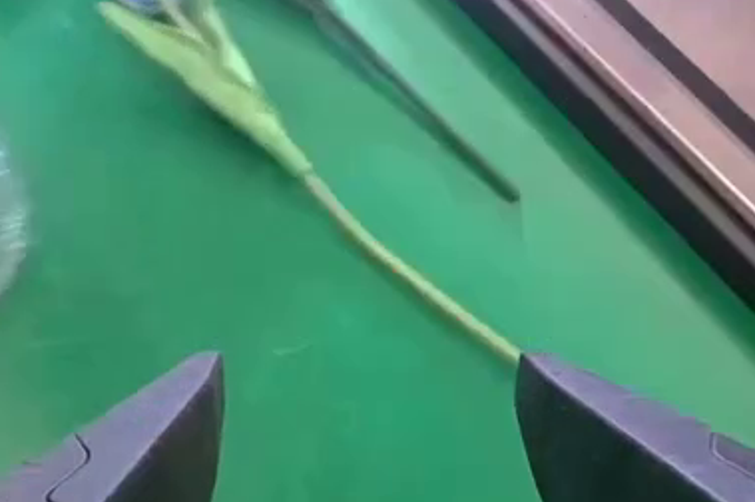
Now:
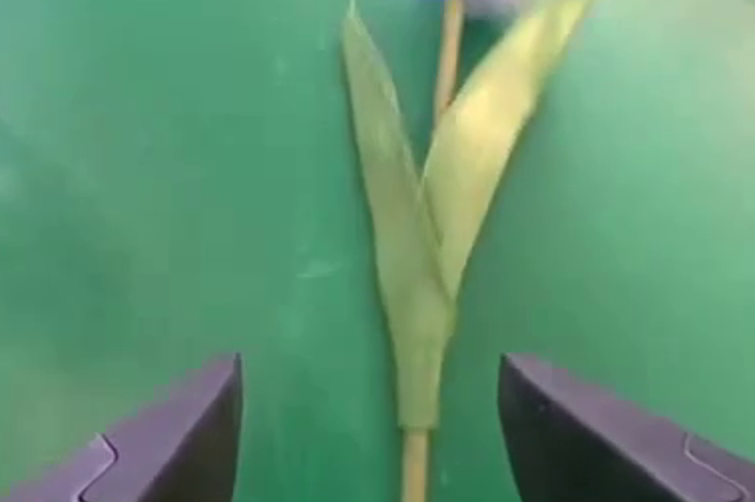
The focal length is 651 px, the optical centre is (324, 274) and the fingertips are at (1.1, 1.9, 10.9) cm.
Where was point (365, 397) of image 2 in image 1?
[321, 450]
